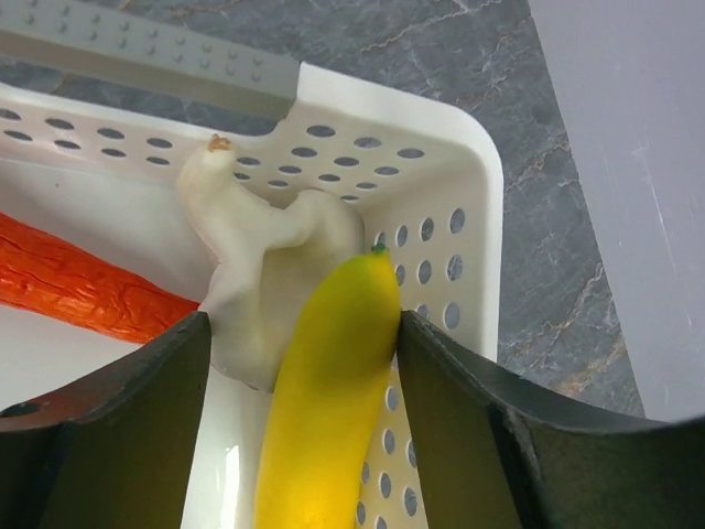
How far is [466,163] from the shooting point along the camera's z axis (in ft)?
0.476

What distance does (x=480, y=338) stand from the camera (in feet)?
0.442

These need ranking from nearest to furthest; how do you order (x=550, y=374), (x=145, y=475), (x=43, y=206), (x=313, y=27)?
(x=145, y=475) < (x=43, y=206) < (x=313, y=27) < (x=550, y=374)

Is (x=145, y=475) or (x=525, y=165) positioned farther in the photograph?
(x=525, y=165)

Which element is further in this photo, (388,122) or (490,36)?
(490,36)

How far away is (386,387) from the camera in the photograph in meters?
0.162

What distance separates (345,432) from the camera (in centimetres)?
14.6

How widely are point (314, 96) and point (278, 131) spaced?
0.017m

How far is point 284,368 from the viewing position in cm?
14.6

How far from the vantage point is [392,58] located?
23.3cm

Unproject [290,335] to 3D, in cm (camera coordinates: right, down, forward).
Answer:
(-2.1, 2.3, 15.5)

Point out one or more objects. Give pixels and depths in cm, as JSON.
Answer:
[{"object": "white basket", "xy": [394, 121], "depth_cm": 13.1}, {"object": "yellow banana", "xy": [328, 374], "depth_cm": 13.8}]

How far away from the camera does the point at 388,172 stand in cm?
15.6

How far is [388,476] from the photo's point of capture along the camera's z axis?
6.27 inches

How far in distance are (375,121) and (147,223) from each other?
0.099m

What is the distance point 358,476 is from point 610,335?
0.183 metres

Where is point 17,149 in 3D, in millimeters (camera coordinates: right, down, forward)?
(-116, -40, 154)

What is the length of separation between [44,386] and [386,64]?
200mm
